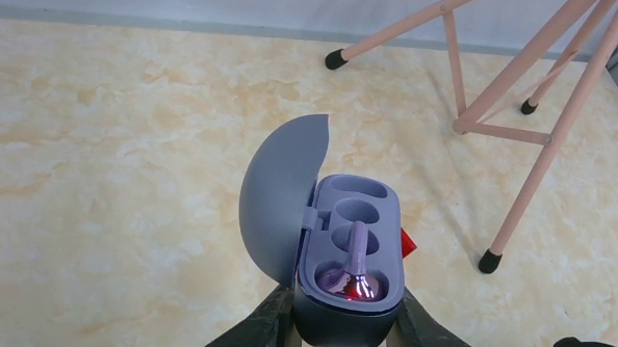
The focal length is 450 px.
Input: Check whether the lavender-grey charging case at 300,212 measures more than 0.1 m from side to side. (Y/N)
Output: N
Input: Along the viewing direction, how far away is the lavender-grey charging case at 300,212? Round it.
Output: 0.11 m
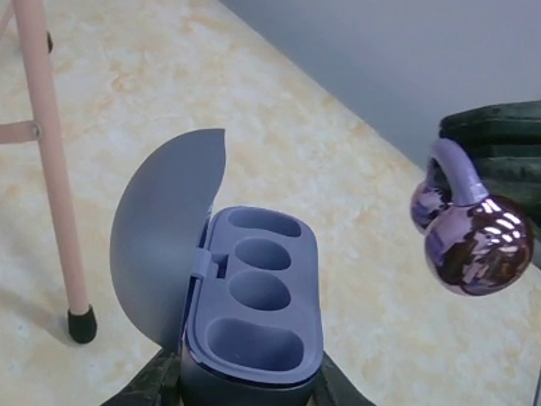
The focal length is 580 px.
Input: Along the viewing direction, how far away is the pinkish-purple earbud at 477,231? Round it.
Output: 0.10 m
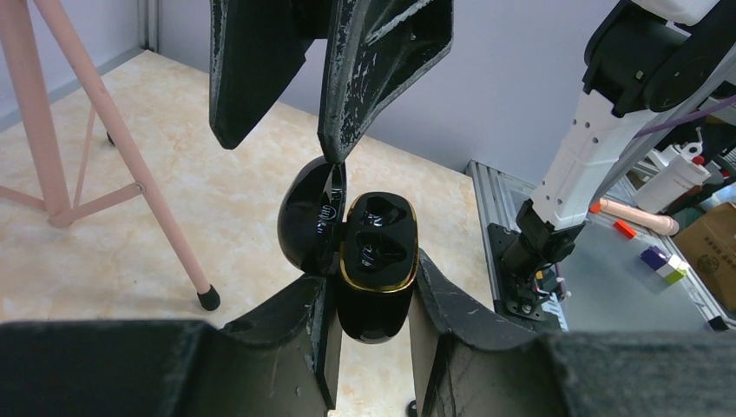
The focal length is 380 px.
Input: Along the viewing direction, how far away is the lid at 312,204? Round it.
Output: 0.11 m
